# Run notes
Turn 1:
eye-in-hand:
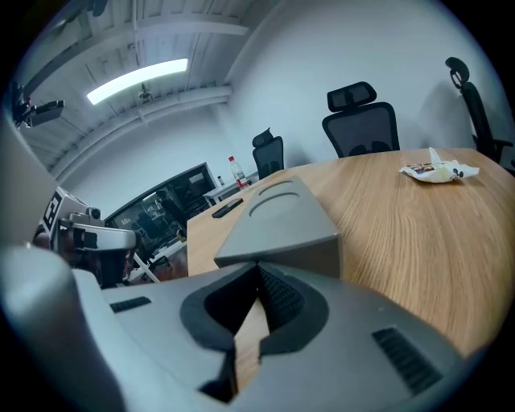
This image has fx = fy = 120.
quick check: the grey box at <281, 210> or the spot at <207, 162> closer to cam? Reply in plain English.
The grey box at <281, 210>, by the look of it.
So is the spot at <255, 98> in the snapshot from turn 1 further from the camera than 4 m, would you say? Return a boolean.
False
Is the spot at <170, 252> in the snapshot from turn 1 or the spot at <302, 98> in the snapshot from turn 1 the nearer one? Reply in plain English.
That would be the spot at <302, 98> in the snapshot from turn 1.
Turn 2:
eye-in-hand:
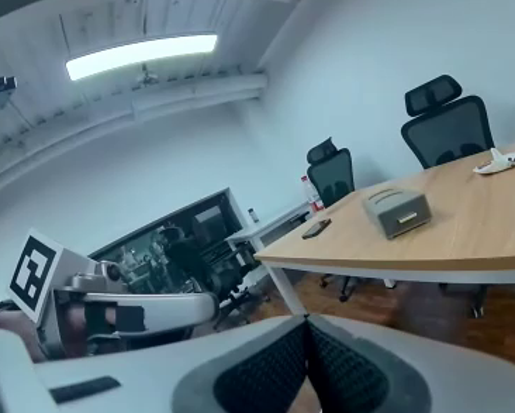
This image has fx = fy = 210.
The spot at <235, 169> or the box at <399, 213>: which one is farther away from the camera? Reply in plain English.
The spot at <235, 169> is farther.
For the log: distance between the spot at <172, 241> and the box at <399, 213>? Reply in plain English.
About 1.92 m, straight-line.
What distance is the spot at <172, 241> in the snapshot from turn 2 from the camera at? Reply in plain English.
I'd say 1.95 m.
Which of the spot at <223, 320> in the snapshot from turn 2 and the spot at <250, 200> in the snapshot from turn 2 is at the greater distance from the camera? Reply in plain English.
The more distant is the spot at <250, 200> in the snapshot from turn 2.
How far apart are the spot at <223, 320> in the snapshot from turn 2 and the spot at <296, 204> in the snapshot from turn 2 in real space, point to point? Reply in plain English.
I'd say 1.59 m.
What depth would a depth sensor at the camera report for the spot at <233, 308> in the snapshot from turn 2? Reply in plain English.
I'd estimate 2.23 m.
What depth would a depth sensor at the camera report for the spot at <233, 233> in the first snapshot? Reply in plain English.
The depth is 0.15 m.
